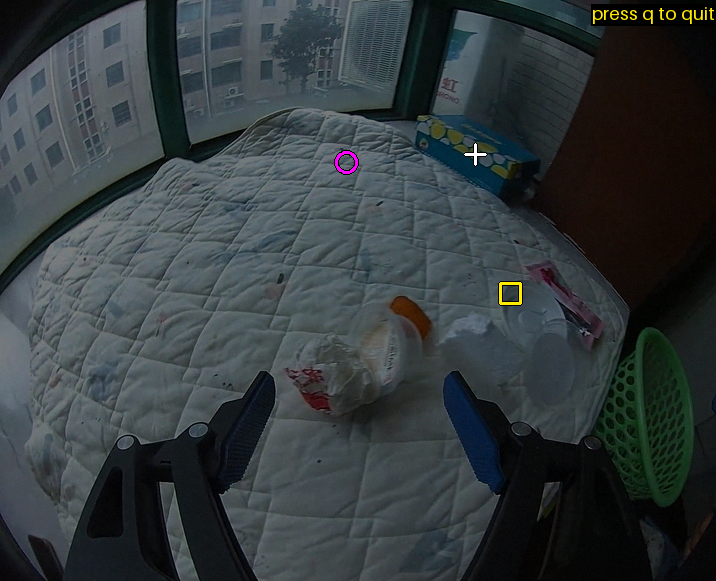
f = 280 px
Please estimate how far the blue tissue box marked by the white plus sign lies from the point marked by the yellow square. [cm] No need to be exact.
28
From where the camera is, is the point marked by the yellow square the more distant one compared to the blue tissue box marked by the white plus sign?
No.
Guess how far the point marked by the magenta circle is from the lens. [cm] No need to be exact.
43
